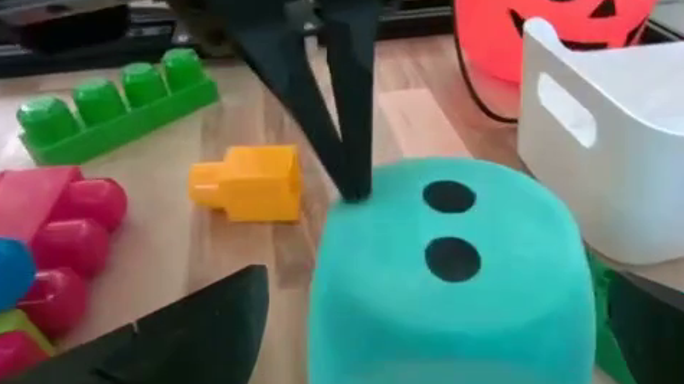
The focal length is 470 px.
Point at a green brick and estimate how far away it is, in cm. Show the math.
Pixel: (68, 135)
Opposite edges: (107, 80), (129, 143)
Size in the image = √((129 − 107)² + (143 − 80)²) = 67 px
Actual size ≈ 4.2 cm
Depth = focal length × actual size / size in the image = 470 × 4.2 / 67 = 29.5 cm
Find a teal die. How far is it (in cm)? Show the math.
Pixel: (451, 304)
Opposite edges: (310, 311), (593, 311)
Size in the image = 593 − 310 = 283 px
Actual size ≈ 7.6 cm
Depth = focal length × actual size / size in the image = 470 × 7.6 / 283 = 12.6 cm
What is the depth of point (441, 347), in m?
0.12
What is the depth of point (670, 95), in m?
0.33
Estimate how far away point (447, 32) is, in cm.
46.9
